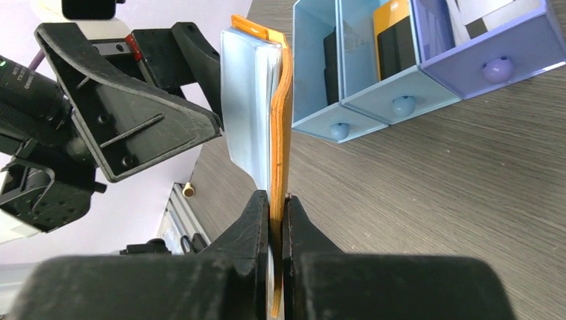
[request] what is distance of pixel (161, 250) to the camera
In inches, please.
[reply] 21.3 inches
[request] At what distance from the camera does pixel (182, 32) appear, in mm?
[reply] 269 millimetres
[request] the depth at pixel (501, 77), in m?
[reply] 0.225 metres
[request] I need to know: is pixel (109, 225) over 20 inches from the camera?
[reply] yes
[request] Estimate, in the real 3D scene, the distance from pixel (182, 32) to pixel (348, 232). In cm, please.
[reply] 25.6 centimetres
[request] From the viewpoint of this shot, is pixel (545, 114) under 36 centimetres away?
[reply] yes
